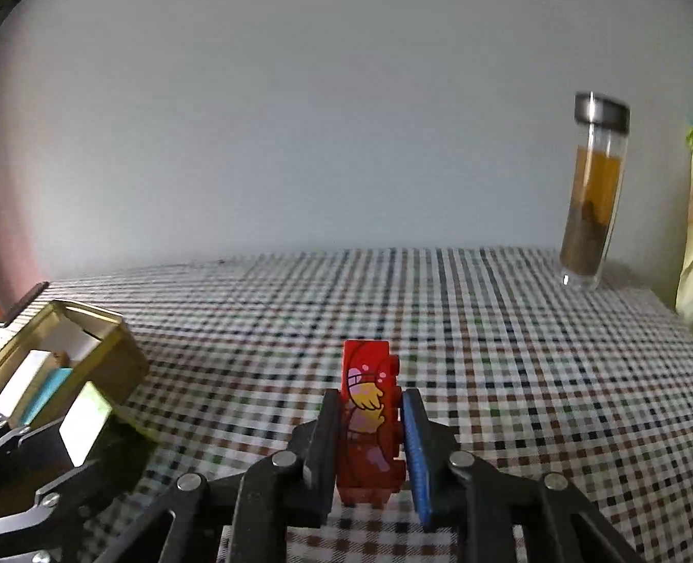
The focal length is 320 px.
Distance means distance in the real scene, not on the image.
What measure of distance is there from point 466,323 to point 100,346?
0.968ft

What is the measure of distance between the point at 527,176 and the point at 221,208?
0.399 metres

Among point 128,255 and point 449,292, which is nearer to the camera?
point 449,292

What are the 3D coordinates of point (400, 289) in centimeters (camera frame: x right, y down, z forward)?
(5.3, 0.8, 30.7)

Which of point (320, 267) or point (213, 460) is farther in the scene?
point (320, 267)

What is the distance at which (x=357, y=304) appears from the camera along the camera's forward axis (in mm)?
290

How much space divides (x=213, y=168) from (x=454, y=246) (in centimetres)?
33.1

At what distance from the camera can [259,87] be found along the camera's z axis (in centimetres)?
31.8

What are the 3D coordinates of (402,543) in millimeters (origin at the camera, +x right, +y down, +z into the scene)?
(24, 120, 106)

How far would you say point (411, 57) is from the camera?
28.4cm

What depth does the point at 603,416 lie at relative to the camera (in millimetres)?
145

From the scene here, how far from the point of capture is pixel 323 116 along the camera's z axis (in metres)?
0.331

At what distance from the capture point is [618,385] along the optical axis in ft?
0.534

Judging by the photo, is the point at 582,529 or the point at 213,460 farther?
the point at 213,460

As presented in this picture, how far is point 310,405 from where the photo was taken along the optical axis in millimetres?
188

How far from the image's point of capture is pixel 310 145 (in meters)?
0.350

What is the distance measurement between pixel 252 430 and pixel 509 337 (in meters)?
0.206

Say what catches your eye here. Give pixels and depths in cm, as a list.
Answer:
- red toy block (368, 416): 10.7 cm
- tin (104, 354): 18.1 cm
